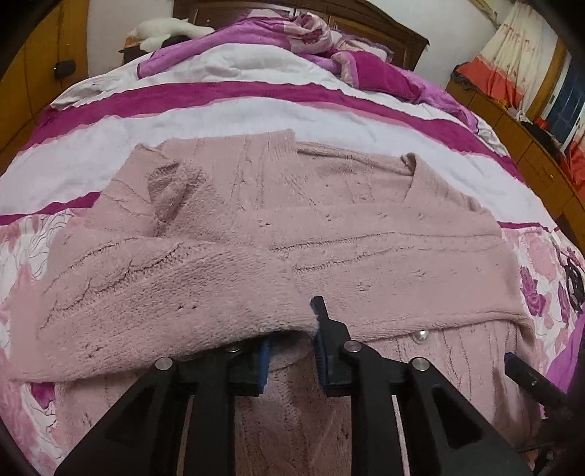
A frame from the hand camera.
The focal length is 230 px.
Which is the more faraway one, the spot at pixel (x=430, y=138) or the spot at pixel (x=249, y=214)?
The spot at pixel (x=430, y=138).

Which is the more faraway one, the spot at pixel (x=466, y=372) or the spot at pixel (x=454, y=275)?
The spot at pixel (x=454, y=275).

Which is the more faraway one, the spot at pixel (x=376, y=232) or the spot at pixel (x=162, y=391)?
The spot at pixel (x=376, y=232).

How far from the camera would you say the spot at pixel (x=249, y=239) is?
13.8 centimetres.

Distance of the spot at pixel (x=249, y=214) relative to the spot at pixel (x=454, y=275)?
17.7 centimetres.

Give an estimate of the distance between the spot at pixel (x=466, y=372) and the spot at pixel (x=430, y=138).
42.4 centimetres.

